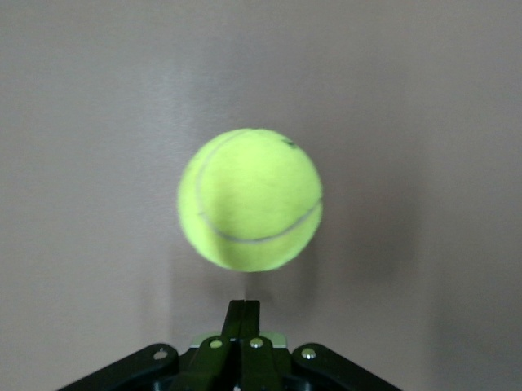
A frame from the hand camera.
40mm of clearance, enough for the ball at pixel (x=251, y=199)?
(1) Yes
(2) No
(2)

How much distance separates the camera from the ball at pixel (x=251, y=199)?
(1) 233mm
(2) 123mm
(2)

